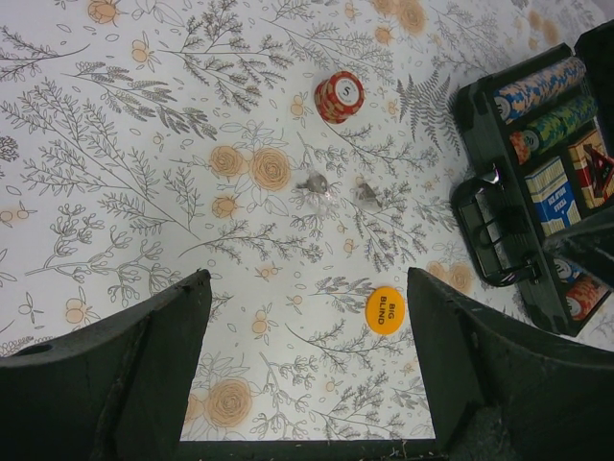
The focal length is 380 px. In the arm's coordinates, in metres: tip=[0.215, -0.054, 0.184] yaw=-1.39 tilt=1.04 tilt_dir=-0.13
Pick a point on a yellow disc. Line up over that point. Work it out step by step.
Yellow disc: at (385, 311)
Where the gripper would land: (207, 274)
Error right in the picture ≈ 0.181 m
Error up in the picture ≈ -0.039 m
Picture right, in the arm's axes = (cos(yaw), sin(yaw)) = (cos(-1.39), sin(-1.39)) = (0.180, -0.984)
Picture up, in the arm's axes = (-sin(yaw), cos(yaw)) = (0.984, 0.180)
Move = error right × picture right + error up × picture up = 0.181 × (0.180, -0.984) + (-0.039) × (0.984, 0.180) = (-0.006, -0.185) m
Target = tip + move = (0.215, -0.054) + (-0.006, -0.185) = (0.209, -0.239) m
Distance to move = √((-0.006)² + (-0.185)²) = 0.185 m
Lined up before moving (within 0.02 m)? 0.185 ≥ 0.02, so no
